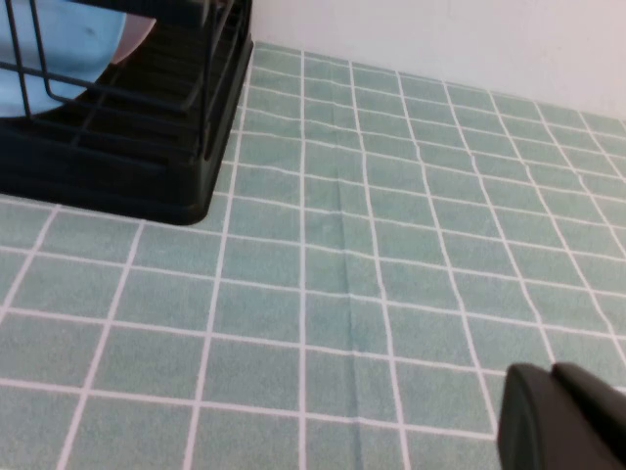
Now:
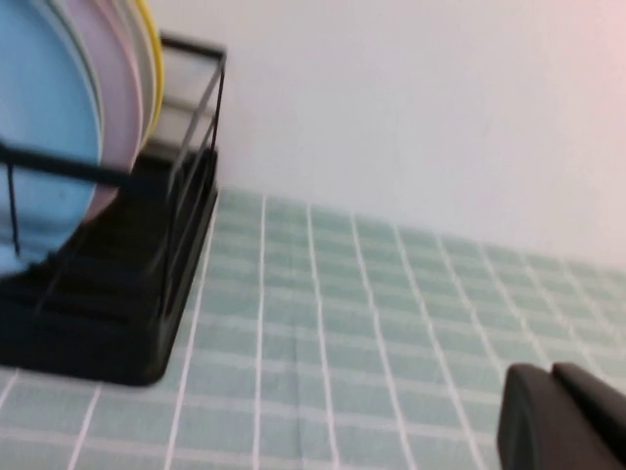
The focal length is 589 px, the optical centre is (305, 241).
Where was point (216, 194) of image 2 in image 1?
[251, 46]
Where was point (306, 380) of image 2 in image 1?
[352, 224]
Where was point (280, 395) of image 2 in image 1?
[325, 236]
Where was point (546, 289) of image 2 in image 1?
[605, 148]
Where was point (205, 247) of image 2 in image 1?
[243, 98]
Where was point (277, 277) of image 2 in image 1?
[318, 129]
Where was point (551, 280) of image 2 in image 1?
[611, 140]
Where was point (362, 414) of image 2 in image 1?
[410, 257]
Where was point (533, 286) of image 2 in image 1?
[592, 145]
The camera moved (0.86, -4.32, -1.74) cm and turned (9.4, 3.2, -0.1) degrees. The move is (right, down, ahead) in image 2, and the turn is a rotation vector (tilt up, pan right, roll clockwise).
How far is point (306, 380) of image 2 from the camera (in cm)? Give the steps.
Match in image 1: (352, 224)
Lens distortion: small
With the camera's turn undone = (352, 224) rotated by (-9.4, -3.2, 0.1) degrees = (319, 321)
Disparity in y = 321 - 380 = -59 px
Pixels from centre = 321 - 241 = 80 px
Depth = (focal length · move down - pixels from centre · move ahead) / disparity = (589 · (-4.32) - 80 · (-1.74)) / (-59) = (-2544.48 - (-139.2)) / (-59) = -2405.28 / (-59) = 40.8 cm
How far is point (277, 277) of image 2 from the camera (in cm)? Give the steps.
Match in image 1: (318, 129)
Lens distortion: small
With the camera's turn undone = (318, 129) rotated by (-9.4, -3.2, 0.1) degrees = (285, 227)
Disparity in y = 227 - 277 = -50 px
Pixels from centre = 227 - 241 = -14 px
Depth = (focal length · move down - pixels from centre · move ahead) / disparity = (589 · (-4.32) - (-14) · (-1.74)) / (-50) = (-2544.48 - 24.36) / (-50) = -2568.84 / (-50) = 51.4 cm
